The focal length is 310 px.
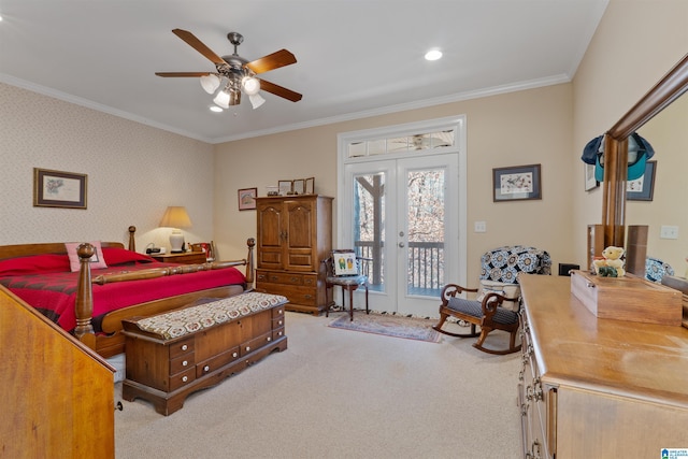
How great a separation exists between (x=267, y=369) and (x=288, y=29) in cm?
279

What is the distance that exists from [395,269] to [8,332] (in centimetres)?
380

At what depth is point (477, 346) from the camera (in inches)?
115

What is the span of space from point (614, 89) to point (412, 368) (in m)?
2.47

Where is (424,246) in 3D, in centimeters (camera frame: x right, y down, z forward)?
(104, 22, 407)

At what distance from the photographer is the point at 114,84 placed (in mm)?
3471

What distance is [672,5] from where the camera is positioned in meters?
1.39

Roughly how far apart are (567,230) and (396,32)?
8.67 feet

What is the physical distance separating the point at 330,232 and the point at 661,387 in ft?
13.3

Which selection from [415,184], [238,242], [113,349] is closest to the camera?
[113,349]

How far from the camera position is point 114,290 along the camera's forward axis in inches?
90.9

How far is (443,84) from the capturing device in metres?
3.52

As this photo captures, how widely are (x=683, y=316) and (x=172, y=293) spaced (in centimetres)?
308

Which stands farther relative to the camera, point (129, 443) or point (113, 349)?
point (113, 349)

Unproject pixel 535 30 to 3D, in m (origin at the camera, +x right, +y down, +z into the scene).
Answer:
(1.56, -1.62, 2.56)

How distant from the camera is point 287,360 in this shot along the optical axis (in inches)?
110

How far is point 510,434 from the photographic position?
70.1 inches

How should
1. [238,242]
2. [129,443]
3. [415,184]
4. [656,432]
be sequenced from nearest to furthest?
[656,432] → [129,443] → [415,184] → [238,242]

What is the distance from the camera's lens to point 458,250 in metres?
3.85

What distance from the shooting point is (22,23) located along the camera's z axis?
245 centimetres

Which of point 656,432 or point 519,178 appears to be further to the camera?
point 519,178

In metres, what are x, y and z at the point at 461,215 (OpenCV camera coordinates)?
(1.43, -0.17, 3.82)
